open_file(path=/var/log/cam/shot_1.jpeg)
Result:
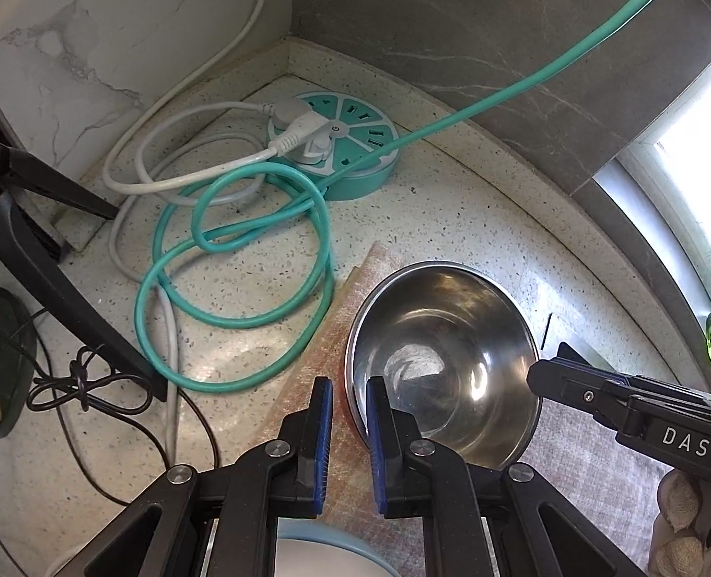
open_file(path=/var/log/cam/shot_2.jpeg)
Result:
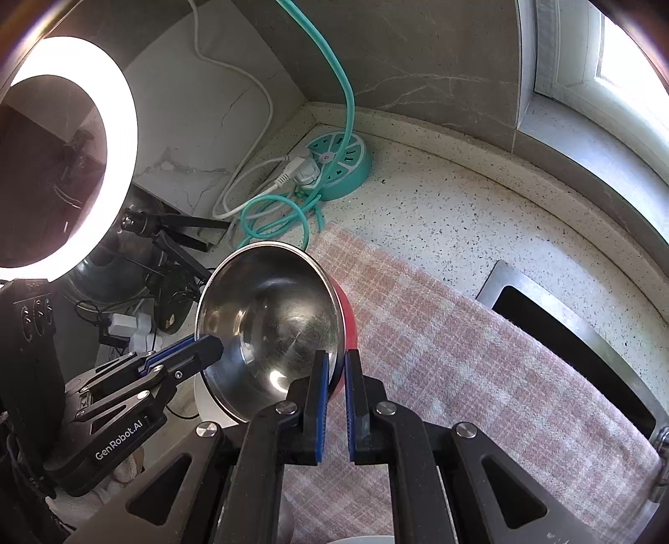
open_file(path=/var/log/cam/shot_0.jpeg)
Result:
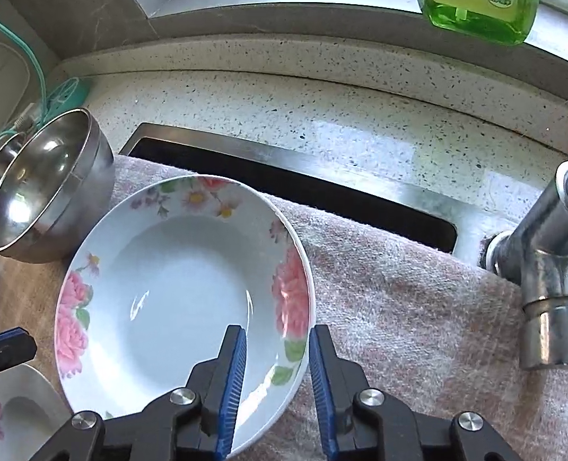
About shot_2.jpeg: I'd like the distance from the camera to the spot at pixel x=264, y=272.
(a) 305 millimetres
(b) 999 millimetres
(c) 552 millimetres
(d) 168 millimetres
d

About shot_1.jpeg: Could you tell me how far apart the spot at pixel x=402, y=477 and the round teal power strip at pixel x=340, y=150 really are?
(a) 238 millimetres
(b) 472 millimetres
a

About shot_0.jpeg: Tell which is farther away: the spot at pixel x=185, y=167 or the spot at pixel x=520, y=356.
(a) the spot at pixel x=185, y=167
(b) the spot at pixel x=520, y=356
a

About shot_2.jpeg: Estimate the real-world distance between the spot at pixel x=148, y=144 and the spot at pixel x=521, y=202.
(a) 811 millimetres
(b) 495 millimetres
b

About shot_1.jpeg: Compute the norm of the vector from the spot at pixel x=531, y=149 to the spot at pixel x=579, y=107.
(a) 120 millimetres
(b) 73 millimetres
b

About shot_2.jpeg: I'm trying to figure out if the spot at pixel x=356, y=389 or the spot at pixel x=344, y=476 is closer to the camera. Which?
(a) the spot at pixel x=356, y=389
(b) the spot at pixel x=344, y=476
a

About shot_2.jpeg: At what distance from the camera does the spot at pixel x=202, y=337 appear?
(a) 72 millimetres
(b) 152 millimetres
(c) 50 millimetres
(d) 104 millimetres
b

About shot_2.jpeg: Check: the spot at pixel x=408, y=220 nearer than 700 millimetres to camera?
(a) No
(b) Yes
b

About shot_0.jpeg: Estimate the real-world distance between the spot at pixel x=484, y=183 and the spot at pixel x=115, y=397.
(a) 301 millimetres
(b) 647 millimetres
a

